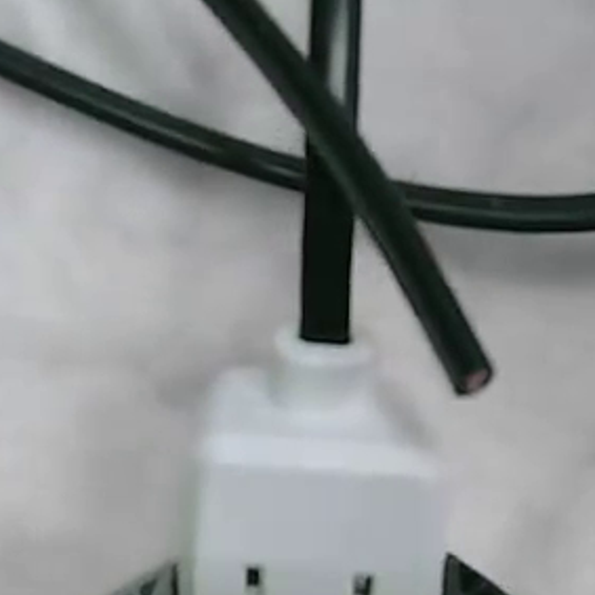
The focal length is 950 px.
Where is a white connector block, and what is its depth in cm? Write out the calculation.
Location: (316, 551)
Edges: (191, 535), (441, 566)
Apparent size = √((441 − 191)² + (566 − 535)²) = 252 px
Physical size ≈ 2.7 cm
Depth = focal length × physical size ÷ apparent size = 950 × 2.7 ÷ 252 = 10.2 cm
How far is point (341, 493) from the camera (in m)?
0.10
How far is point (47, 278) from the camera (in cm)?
13.2
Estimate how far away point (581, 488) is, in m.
0.13
